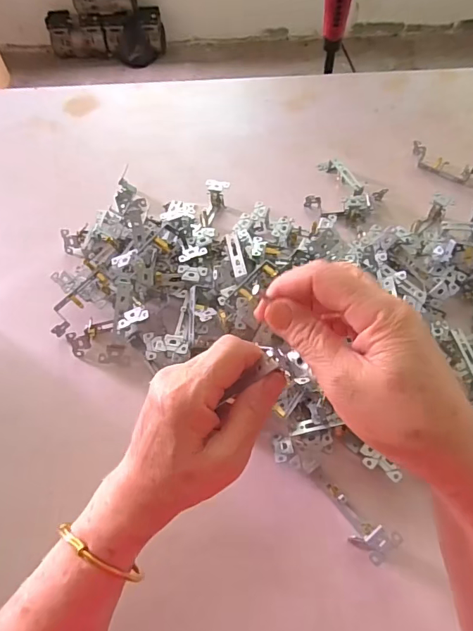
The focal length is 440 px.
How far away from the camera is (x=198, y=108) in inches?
29.04

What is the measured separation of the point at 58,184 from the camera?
2.171 ft

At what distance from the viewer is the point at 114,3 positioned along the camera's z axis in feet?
6.99

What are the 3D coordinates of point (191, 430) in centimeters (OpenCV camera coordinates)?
(-2.7, 6.7, 25.9)

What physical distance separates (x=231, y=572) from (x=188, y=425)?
203mm

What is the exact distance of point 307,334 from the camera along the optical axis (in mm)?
250

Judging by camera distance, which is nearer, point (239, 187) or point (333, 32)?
point (239, 187)

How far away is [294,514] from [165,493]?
0.589 ft

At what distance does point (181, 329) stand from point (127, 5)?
2278mm

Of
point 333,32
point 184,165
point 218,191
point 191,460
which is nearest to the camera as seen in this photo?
point 191,460

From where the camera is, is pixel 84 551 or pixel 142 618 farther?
pixel 142 618

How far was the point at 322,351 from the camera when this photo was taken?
24.3 cm

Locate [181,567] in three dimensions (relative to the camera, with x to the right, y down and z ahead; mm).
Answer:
(-48, 217, 382)

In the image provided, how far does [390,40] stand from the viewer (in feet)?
7.56

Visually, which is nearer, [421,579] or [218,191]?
[421,579]

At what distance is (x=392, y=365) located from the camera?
22.2 cm

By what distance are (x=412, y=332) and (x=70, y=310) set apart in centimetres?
40.0

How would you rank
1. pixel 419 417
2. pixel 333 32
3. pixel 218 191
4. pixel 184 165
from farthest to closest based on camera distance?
pixel 333 32
pixel 184 165
pixel 218 191
pixel 419 417

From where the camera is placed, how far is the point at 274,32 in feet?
7.78

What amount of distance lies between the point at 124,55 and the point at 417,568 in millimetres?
2583

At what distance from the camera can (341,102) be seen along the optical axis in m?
0.72

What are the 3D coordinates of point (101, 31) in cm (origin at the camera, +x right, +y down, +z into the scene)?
(-68.7, -144.1, 224.6)

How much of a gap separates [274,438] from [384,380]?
237 millimetres
